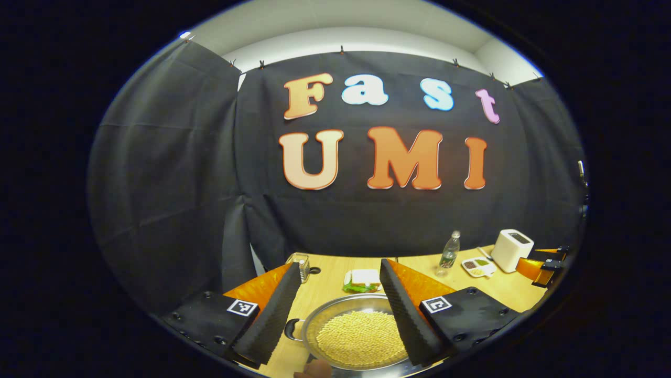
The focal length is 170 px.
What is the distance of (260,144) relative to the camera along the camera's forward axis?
0.840 m

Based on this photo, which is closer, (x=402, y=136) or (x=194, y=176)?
(x=194, y=176)

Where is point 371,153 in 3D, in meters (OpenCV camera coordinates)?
(0.173, -0.199, 0.749)

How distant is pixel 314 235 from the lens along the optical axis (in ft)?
2.938

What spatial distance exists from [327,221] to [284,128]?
0.602 meters

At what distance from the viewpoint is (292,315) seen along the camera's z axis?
39.4cm

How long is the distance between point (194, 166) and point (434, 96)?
3.894 feet

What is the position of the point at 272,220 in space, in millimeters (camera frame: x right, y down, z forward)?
(-361, 198, 917)

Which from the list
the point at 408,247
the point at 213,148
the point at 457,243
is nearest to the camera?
the point at 457,243

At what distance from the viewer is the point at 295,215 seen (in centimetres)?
88.9

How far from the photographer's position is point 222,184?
26.99 inches

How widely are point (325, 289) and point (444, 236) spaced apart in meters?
0.639

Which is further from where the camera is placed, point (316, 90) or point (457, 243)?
point (316, 90)

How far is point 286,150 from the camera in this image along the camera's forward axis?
2.679 ft

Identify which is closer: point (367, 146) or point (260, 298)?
point (260, 298)

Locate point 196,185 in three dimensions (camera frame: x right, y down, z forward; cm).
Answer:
(-58.0, -2.7, 52.8)

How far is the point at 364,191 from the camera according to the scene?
31.27 inches

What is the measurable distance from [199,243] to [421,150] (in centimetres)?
109.1

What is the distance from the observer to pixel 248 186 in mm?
844

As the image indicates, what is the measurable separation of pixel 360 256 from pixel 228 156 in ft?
3.115

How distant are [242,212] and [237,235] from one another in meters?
0.143

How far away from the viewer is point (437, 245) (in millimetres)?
714

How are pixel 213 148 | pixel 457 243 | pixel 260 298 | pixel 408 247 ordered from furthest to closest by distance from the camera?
pixel 408 247 > pixel 213 148 > pixel 457 243 > pixel 260 298
